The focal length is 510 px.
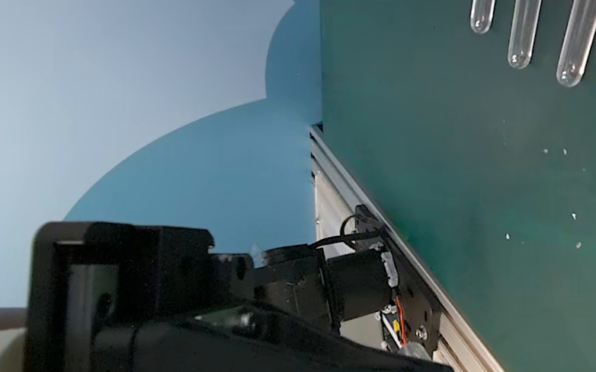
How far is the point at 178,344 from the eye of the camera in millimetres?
132

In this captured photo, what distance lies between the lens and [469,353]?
39.0cm

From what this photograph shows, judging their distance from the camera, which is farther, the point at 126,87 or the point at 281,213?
the point at 281,213

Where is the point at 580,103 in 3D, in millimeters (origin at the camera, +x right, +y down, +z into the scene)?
(146, -43, 243)

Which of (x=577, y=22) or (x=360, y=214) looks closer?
(x=577, y=22)

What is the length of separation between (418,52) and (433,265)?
0.560ft

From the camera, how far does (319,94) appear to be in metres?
0.755

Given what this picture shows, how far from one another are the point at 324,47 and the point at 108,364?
1.891 ft

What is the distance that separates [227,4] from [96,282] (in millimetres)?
589

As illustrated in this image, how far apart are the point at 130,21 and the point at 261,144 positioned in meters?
0.201

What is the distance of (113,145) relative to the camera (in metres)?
0.740

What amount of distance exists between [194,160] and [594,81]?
1.965ft

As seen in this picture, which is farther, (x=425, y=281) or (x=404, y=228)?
(x=404, y=228)

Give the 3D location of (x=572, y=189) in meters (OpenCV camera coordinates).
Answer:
(0.149, 0.001, 0.255)

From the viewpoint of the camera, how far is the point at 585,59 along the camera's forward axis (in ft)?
0.771

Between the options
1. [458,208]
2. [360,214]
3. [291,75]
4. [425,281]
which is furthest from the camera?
[291,75]

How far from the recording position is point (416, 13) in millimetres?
415

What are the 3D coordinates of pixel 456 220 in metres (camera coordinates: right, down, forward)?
(0.124, 0.024, 0.391)

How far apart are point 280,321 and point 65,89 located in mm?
604

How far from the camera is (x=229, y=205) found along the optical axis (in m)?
0.802

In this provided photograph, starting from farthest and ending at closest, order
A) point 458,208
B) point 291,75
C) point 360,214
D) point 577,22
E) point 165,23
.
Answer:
point 291,75 → point 165,23 → point 360,214 → point 458,208 → point 577,22

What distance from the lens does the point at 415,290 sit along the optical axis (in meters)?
0.463

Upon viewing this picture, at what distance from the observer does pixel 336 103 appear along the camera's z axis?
651mm
